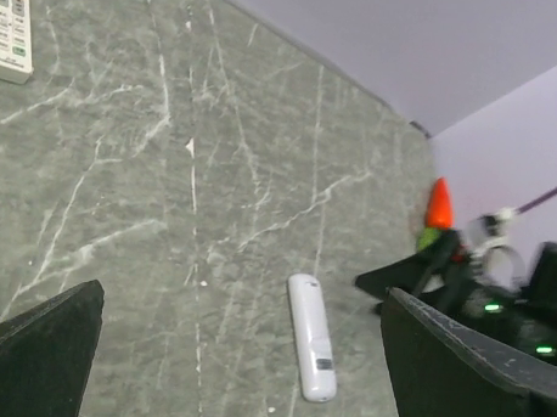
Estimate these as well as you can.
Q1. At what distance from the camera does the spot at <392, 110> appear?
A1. 0.983 m

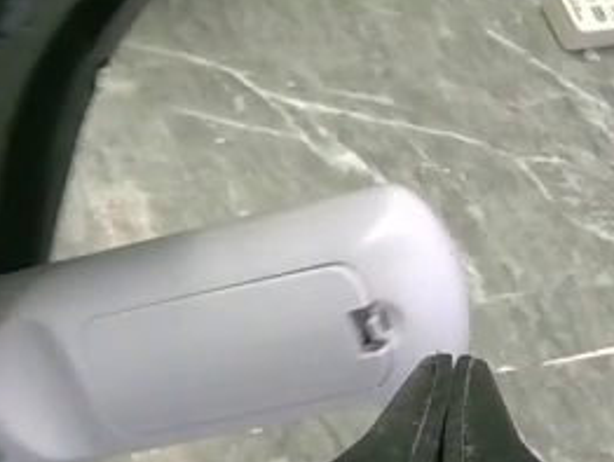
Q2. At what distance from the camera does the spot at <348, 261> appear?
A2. 0.179 m

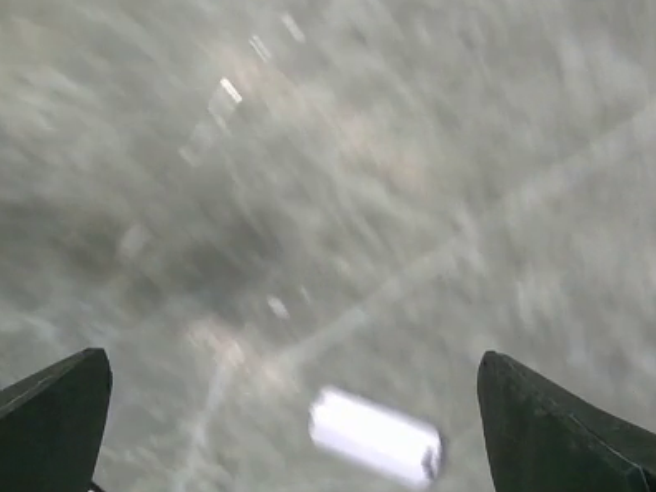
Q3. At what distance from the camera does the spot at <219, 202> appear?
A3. 0.339 m

